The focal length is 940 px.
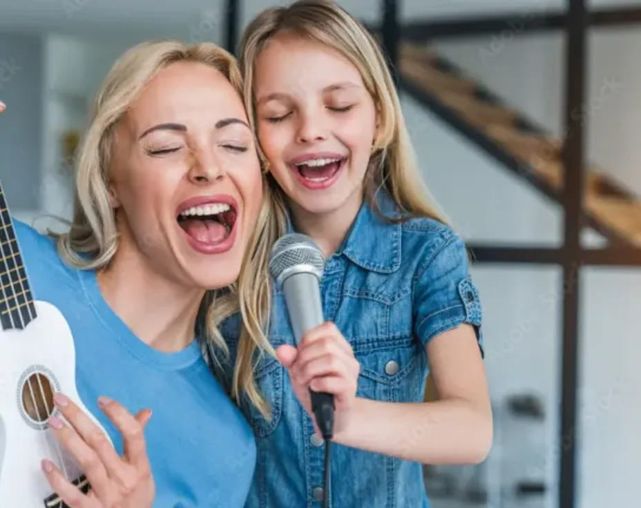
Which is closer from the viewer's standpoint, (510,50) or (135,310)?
(135,310)

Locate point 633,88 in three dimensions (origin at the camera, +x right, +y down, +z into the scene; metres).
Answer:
(1.20, -0.63, 3.62)

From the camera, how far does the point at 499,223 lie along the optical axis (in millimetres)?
3848

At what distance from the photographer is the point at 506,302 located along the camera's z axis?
152 inches

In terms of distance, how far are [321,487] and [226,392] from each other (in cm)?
16

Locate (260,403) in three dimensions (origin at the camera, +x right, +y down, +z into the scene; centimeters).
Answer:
(-7, 17, 108)

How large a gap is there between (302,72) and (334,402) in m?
0.40

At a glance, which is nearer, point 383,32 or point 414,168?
point 414,168

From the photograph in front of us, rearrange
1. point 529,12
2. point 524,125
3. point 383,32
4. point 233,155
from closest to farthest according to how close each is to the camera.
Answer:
point 233,155 < point 383,32 < point 529,12 < point 524,125

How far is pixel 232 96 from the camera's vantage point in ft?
3.35

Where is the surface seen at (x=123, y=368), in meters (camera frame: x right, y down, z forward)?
(-0.21, 0.12, 1.00)

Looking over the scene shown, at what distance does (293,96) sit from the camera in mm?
1037

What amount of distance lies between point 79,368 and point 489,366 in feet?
10.0

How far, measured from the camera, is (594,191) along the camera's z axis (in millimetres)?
3641

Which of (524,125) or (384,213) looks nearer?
(384,213)

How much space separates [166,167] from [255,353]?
0.25 meters

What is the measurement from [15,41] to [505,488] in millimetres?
2483

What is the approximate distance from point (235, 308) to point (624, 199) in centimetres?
280

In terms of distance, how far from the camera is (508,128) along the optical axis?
142 inches

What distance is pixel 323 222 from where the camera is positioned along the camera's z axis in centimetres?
113

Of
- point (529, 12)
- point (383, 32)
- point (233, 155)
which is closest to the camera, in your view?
point (233, 155)

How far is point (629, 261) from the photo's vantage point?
252 centimetres

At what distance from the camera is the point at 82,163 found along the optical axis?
1.01m
